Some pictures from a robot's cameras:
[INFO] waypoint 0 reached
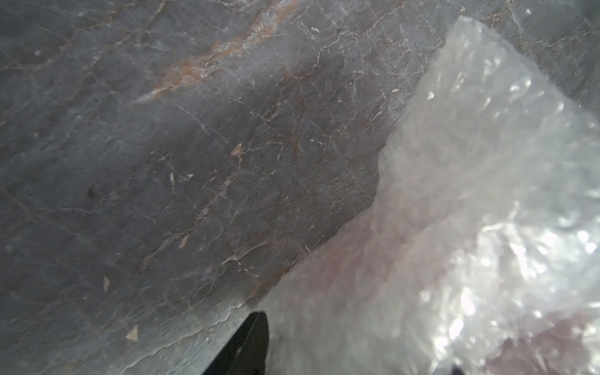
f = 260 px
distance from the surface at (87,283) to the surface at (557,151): 16.7 centimeters
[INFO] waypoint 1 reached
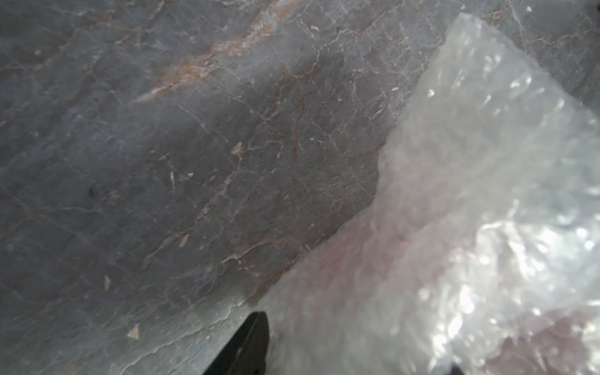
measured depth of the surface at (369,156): 14.7 centimeters
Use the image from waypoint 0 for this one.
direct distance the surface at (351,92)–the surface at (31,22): 13.6 centimeters
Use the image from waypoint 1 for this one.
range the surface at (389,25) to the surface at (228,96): 10.0 centimeters
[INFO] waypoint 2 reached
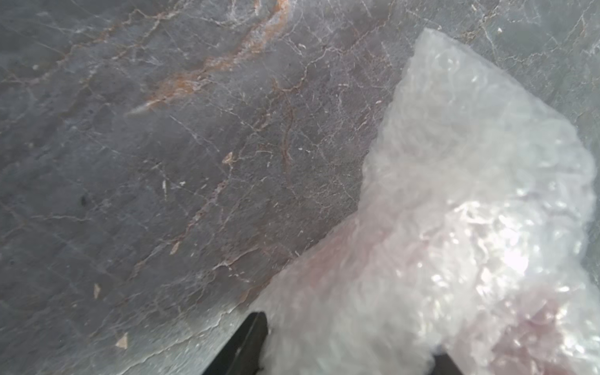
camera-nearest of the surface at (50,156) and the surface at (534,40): The surface at (50,156)
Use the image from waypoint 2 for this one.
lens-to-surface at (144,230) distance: 12.9 centimeters
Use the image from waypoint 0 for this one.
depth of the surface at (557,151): 5.4 centimeters
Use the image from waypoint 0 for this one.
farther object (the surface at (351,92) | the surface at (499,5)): The surface at (499,5)
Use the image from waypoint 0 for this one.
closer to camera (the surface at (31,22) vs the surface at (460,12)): The surface at (31,22)
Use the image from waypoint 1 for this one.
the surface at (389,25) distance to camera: 14.8 centimeters
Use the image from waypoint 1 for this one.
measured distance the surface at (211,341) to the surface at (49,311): 6.4 centimeters
